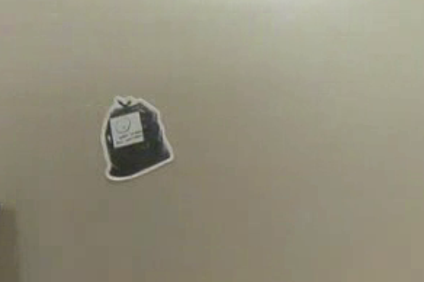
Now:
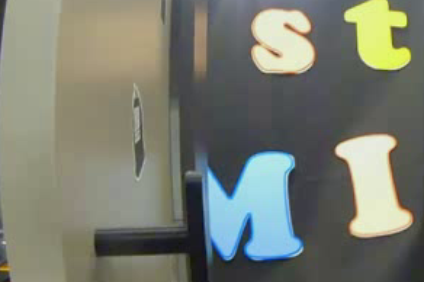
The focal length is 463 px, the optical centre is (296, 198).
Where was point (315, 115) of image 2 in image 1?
out of view
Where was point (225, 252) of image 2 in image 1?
hidden
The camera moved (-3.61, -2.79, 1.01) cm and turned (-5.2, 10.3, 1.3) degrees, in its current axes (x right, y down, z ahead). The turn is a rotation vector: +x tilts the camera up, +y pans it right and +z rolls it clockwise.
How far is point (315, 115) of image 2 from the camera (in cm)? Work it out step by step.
Same point in image 1: out of view, so can't triangulate
Estimated depth ≈ 117.0 cm
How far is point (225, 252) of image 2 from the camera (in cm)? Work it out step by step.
Same point in image 1: hidden, so can't triangulate
Estimated depth ≈ 103.8 cm
